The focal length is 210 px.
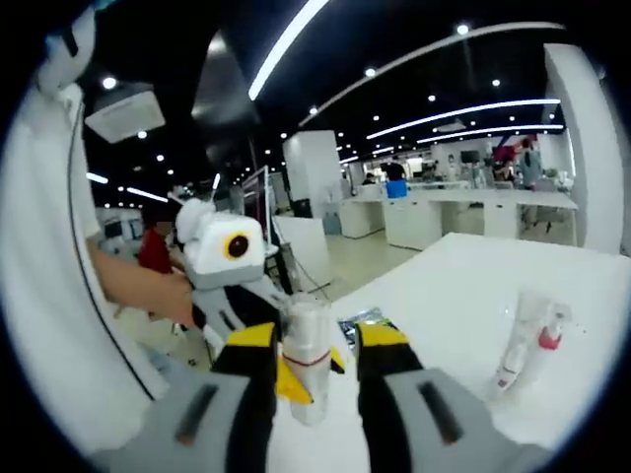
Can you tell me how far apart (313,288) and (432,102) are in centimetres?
448.6

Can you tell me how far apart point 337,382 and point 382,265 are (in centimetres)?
234.2

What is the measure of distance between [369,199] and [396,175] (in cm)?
163.6

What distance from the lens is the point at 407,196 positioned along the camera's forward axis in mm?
2923

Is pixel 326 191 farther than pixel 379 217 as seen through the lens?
Yes

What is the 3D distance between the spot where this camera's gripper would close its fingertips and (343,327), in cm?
38.4

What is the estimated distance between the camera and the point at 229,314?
0.154 metres

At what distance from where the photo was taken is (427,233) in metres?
2.536

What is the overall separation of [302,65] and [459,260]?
295.6 centimetres

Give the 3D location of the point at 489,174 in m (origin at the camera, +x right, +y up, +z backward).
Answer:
(3.214, 1.116, -2.726)

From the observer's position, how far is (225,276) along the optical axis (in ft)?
0.563

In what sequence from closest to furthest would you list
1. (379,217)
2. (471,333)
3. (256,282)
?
(256,282)
(471,333)
(379,217)

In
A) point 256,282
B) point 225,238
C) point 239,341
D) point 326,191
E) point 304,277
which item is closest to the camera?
point 239,341

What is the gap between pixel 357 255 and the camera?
9.942 ft

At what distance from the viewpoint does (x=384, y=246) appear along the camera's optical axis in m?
3.158

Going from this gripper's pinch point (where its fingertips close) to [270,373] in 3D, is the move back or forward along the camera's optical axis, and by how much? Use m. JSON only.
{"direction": "back", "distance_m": 0.056}

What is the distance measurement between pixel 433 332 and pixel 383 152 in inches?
222.84

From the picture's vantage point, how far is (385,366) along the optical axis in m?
0.067

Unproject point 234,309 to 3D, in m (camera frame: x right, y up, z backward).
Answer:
(-0.081, -0.074, -0.183)

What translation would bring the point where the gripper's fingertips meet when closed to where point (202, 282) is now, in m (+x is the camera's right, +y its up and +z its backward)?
(-0.111, 0.014, -0.031)

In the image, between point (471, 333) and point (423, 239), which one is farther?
point (423, 239)

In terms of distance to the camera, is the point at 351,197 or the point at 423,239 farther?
the point at 351,197

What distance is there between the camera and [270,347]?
86 mm

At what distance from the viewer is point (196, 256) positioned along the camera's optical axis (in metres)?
0.154

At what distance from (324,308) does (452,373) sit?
0.330m

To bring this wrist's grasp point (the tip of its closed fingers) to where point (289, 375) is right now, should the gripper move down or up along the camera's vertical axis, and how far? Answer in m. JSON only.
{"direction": "down", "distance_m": 0.039}

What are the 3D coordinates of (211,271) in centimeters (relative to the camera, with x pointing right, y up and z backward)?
(-9.1, -3.2, -16.0)
